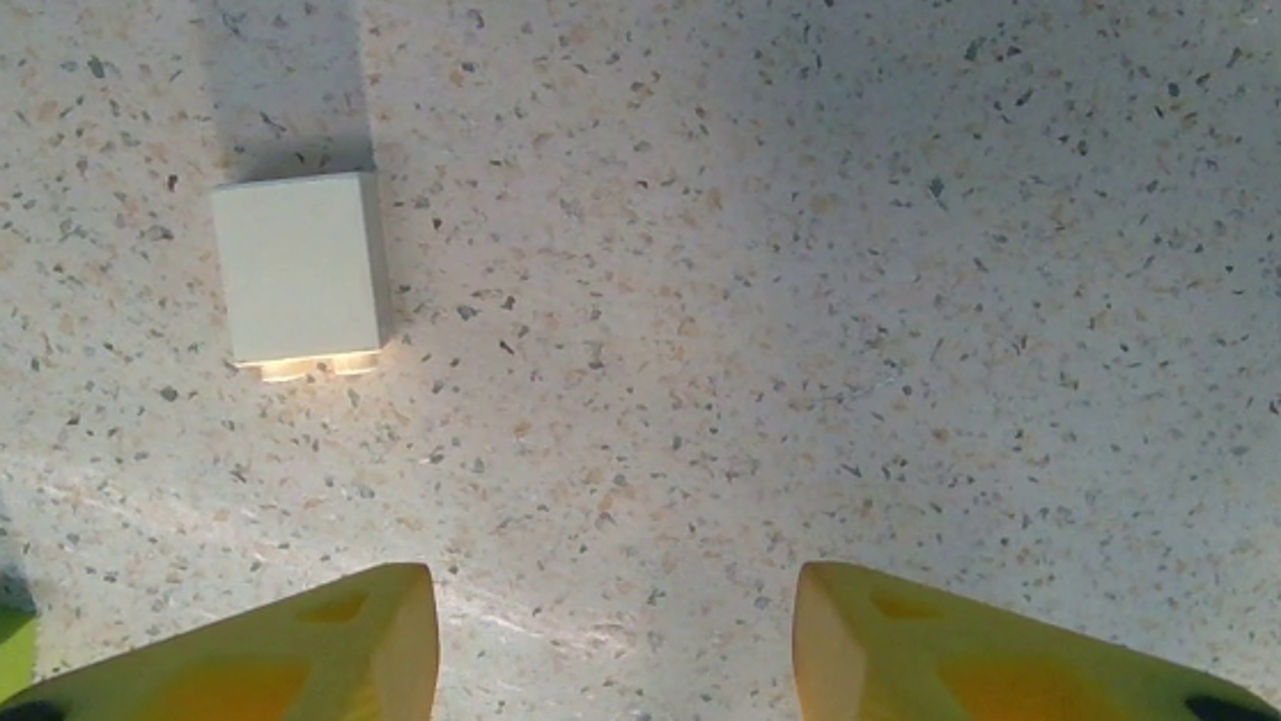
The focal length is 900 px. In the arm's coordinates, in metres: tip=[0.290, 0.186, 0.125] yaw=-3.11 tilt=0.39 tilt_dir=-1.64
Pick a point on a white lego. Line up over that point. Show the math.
White lego: at (297, 272)
Spot straight below the gripper: (593, 393)
Gap right in the picture ≈ -0.061 m
Gap up in the picture ≈ 0.031 m
Picture right, in the arm's axes = (cos(yaw), sin(yaw)) = (cos(-3.11), sin(-3.11)) = (-1.000, -0.032)
Picture up, in the arm's axes = (-sin(yaw), cos(yaw)) = (0.032, -1.000)
Move = gap right × picture right + gap up × picture up = -0.061 × (-1.000, -0.032) + 0.031 × (0.032, -1.000) = (0.062, -0.029) m
New position = tip + move = (0.290, 0.186) + (0.062, -0.029) = (0.352, 0.157) m
Length of the move = √(0.062² + (-0.029)²) = 0.068 m
Already lined up (within 0.02 m)? 0.068 ≥ 0.02, so no
